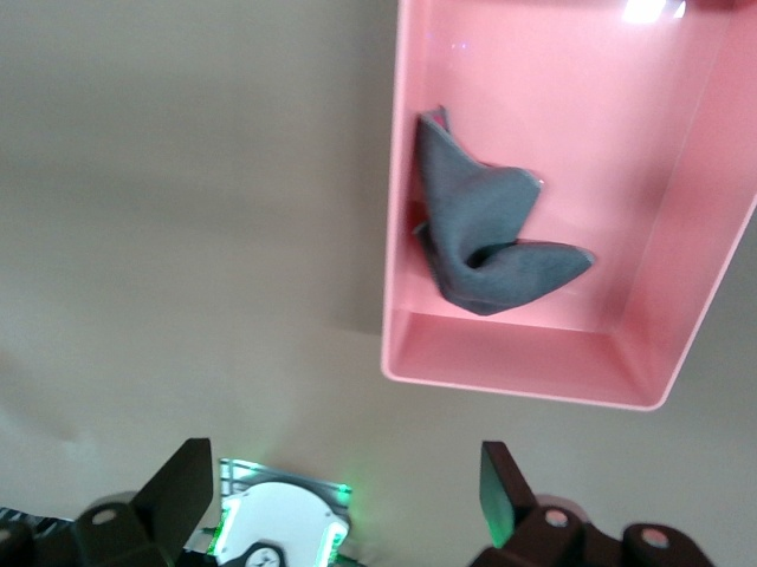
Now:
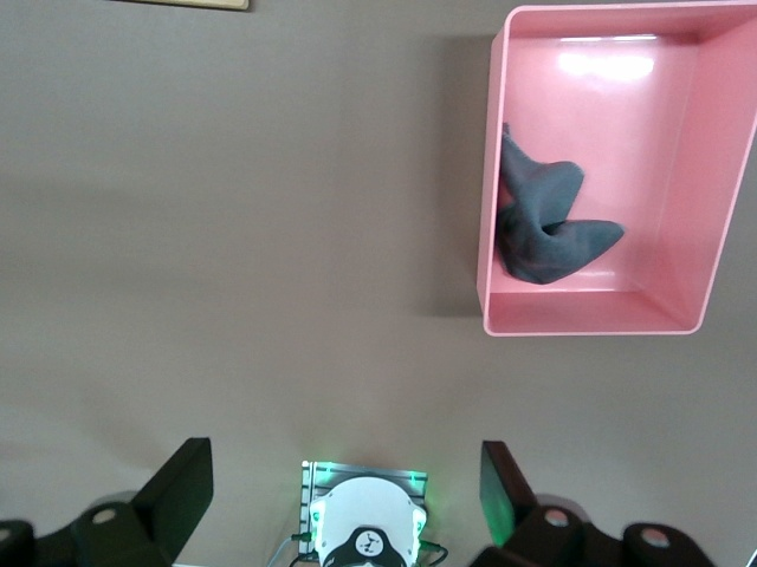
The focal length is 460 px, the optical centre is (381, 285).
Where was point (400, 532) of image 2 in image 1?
[305, 549]
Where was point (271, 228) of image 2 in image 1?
[161, 211]
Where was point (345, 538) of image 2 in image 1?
[242, 550]
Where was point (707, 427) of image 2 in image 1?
[679, 491]
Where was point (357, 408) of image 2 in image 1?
[272, 413]
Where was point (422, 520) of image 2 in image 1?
[343, 532]
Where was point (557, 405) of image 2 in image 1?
hidden
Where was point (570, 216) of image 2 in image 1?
[523, 235]
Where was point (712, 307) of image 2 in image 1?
[703, 364]
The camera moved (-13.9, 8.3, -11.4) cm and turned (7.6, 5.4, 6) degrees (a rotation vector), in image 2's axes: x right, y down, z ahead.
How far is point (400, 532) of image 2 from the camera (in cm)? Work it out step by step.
Same point in image 1: (305, 549)
Lens distortion: small
With the camera's turn undone = (305, 549) rotated by (-7.6, -5.4, -6) degrees = (285, 653)
Parallax in y = 653 - 532 = 121 px
Pixels from centre = 653 - 285 = 368 px
Depth = (focal length * move down - pixels from centre * move ahead) / parallax = (460 * 8.3 - 368 * (-11.4)) / 121 = (3818 - (-4195.2)) / 121 = 8013.2 / 121 = 66.2 cm
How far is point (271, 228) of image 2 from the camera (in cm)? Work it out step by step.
Same point in image 1: (161, 211)
Lens distortion: small
With the camera's turn undone = (161, 211) rotated by (-7.6, -5.4, -6) degrees = (104, 297)
Parallax in x = 104 - 271 = -167 px
Pixels from centre = 104 - 381 = -277 px
Depth = (focal length * move right - pixels from centre * move ahead) / parallax = (460 * (-13.9) - (-277) * (-11.4)) / (-167) = (-6394 - 3157.8) / (-167) = -9551.8 / (-167) = 57.2 cm
